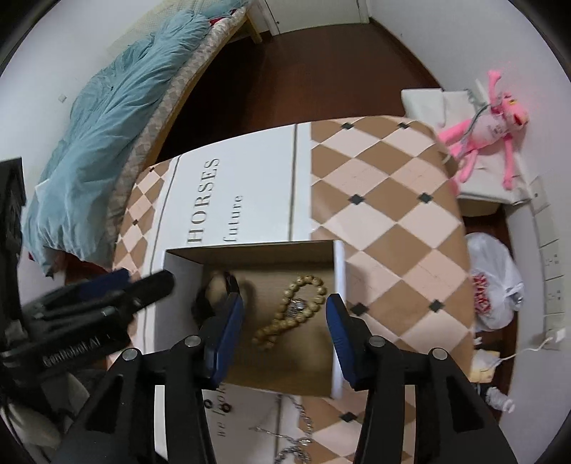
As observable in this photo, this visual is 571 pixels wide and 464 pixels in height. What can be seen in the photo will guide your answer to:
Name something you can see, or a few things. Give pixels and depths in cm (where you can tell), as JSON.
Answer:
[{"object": "teal duvet", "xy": [106, 107]}, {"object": "wristband", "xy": [213, 296], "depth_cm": 25.0}, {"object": "pink plush toy", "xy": [489, 125]}, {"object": "white plastic bag", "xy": [492, 286]}, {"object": "silver chain", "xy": [296, 443]}, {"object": "bead bracelet", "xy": [292, 311]}]

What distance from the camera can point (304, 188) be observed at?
0.851ft

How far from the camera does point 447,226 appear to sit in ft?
0.634

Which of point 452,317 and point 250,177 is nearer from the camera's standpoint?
point 452,317

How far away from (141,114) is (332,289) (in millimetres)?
669

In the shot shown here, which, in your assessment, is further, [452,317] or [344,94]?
[344,94]

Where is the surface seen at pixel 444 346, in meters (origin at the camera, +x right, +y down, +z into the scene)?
(0.162, 0.104, 0.159)

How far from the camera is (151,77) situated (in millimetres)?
464

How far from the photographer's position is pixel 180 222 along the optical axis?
306mm

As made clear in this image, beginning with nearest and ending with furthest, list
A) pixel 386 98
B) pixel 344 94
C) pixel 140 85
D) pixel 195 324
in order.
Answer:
pixel 195 324, pixel 140 85, pixel 386 98, pixel 344 94

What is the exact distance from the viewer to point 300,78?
100.4 cm

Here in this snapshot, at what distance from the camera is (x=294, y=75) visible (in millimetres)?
1032

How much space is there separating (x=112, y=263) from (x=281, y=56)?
5.370ft

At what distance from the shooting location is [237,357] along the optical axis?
8.71 inches

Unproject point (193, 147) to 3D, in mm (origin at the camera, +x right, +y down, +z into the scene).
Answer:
(-496, -520, 1057)

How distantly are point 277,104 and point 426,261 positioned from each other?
108.6 cm

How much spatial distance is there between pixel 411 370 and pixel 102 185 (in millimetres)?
601

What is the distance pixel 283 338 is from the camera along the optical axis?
0.213 m
